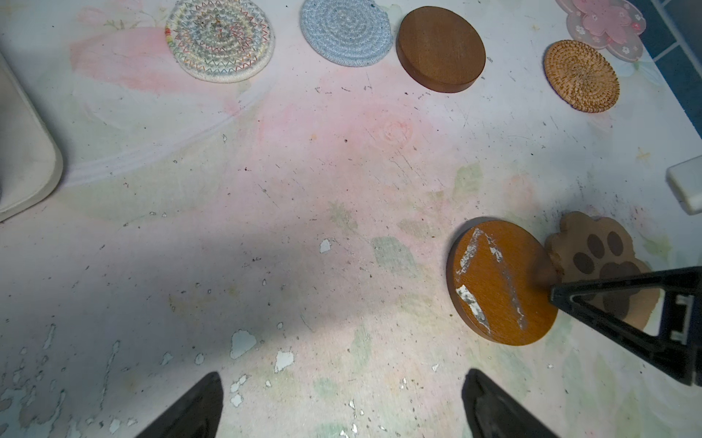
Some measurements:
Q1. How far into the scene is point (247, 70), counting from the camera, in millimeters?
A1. It's about 244 mm away.

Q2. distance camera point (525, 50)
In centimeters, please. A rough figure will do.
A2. I'd estimate 32 cm.

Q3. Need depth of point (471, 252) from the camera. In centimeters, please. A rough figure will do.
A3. It's 23 cm away.

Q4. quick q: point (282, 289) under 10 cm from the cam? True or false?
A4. False.

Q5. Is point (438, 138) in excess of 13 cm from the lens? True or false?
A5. True.

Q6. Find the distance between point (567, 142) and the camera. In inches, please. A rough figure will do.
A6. Point (567, 142) sits about 12 in away.

